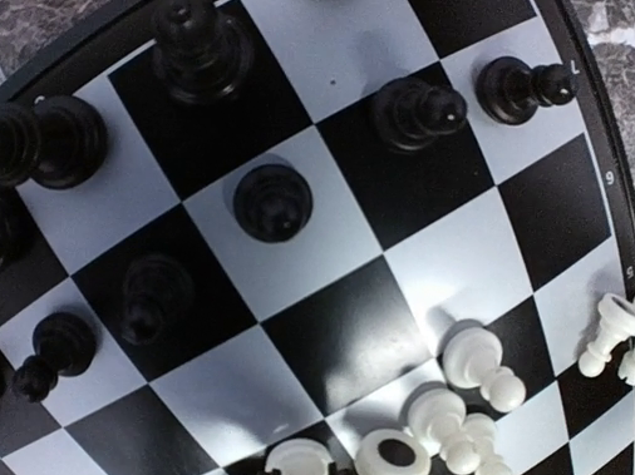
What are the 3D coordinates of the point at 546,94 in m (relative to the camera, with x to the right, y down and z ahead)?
(0.044, -0.028, 0.072)

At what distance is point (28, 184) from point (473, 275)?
0.344ft

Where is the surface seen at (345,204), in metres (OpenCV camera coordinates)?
(0.006, -0.007, 0.091)

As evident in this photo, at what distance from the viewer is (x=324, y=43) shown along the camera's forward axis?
0.08 metres

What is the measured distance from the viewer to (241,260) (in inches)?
3.54

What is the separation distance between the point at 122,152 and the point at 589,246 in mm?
119

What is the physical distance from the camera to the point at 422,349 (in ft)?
0.33

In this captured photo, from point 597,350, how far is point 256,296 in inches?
3.83

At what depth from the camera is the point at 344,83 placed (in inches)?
3.34

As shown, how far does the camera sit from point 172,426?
9.7cm

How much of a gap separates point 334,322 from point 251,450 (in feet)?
0.14

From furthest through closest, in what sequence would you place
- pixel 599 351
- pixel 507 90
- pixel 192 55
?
pixel 599 351, pixel 507 90, pixel 192 55

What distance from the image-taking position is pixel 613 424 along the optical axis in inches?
4.83

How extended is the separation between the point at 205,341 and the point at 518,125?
0.290 ft

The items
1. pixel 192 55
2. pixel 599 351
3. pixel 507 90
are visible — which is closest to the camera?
pixel 192 55

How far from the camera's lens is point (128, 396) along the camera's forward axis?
3.68 inches

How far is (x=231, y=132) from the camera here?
0.08 m

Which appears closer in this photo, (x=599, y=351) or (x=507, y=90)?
(x=507, y=90)

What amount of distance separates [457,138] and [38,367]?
0.330 feet

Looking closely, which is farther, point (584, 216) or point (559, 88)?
point (584, 216)

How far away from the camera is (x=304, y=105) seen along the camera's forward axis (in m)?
0.09

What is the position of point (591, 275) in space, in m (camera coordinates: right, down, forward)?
(0.078, 0.010, 0.105)

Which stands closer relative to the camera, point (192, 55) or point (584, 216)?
point (192, 55)
